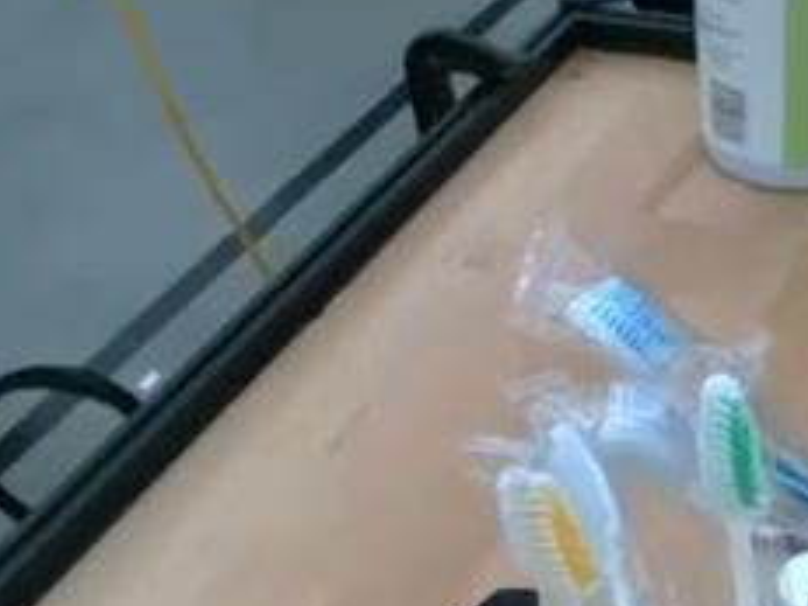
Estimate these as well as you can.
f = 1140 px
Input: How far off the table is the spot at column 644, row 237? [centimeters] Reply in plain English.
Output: It's 0.0 cm up.
